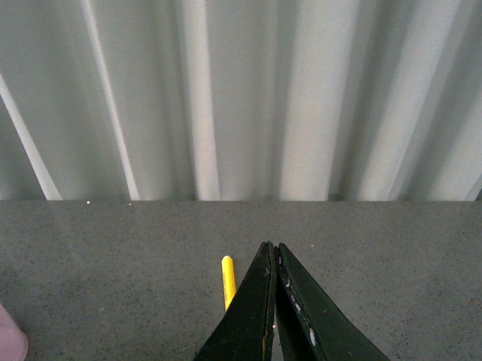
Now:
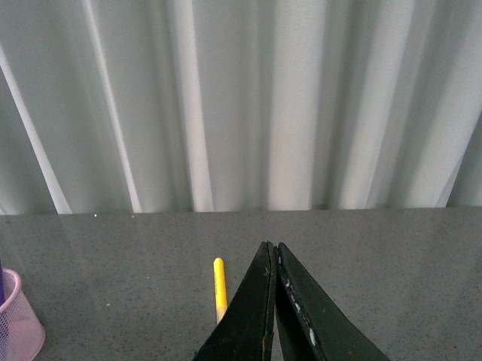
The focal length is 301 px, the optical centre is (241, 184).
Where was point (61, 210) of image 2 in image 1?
[50, 196]
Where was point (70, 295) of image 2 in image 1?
[58, 297]
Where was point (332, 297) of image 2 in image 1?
[357, 305]
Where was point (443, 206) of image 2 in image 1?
[473, 200]
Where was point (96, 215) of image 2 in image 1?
[88, 202]
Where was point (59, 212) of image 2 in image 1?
[47, 198]
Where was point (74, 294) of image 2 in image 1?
[63, 296]
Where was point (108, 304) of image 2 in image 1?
[101, 309]
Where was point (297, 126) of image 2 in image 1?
[319, 107]
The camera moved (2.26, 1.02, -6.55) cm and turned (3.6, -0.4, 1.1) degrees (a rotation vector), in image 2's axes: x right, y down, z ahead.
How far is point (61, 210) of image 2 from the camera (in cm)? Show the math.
In image 1: (50, 196)
Lens distortion: small
With the camera's turn undone = (50, 196) rotated by (-3.6, 0.4, -1.1) degrees = (52, 219)
Disparity in x = 52 − 61 = -9 px, too small to triangulate
Estimated depth ≈ 63.8 cm
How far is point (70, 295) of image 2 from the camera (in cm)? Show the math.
In image 1: (58, 297)
Lens distortion: small
With the camera's turn undone = (58, 297) rotated by (-3.6, 0.4, -1.1) degrees = (58, 322)
Disparity in y = 322 − 295 = 27 px
Pixels from centre = 322 − 184 = 138 px
Depth = (focal length × move down − pixels from centre × move ahead) ÷ disparity = (301 × 1.02 − 138 × (-6.55)) ÷ 27 = (307.02 − (-903.9)) ÷ 27 = 1210.92 ÷ 27 = 44.8 cm
